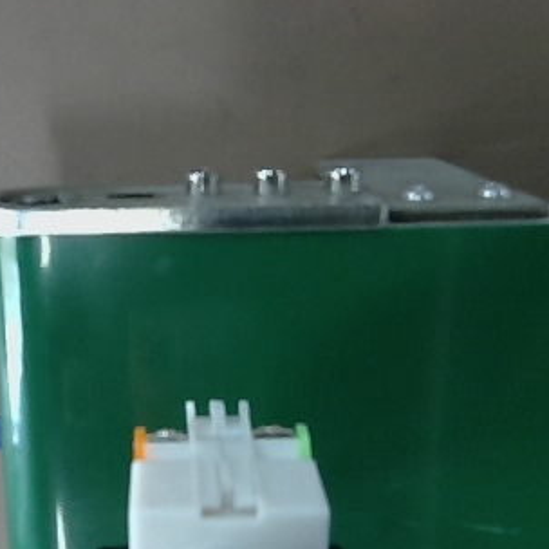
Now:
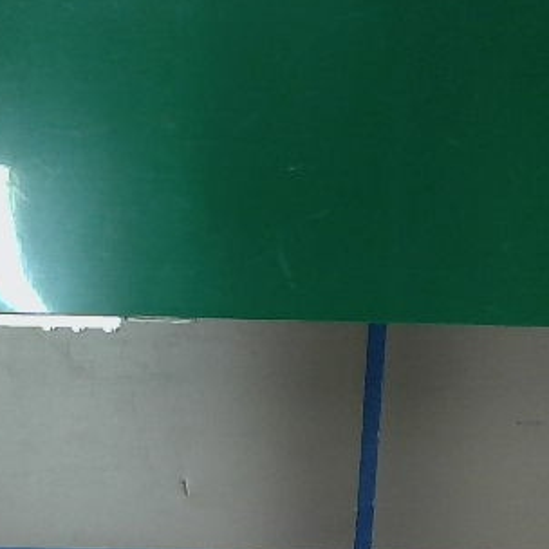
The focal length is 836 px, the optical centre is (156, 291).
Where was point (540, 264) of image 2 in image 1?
out of view
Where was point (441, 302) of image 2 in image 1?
out of view
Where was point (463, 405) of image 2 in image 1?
out of view
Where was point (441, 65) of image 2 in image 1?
out of view
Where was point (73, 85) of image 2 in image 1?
hidden
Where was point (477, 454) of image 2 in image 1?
out of view
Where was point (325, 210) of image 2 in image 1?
out of view
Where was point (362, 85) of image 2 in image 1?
out of view
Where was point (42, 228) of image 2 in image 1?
out of view
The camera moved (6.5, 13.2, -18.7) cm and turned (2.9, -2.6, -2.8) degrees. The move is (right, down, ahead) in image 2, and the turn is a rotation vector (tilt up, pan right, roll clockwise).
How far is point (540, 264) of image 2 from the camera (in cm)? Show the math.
Match in image 1: out of view, so can't triangulate
Estimated depth ≈ 37.3 cm
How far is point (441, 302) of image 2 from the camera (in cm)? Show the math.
Match in image 1: out of view, so can't triangulate
Estimated depth ≈ 37.7 cm
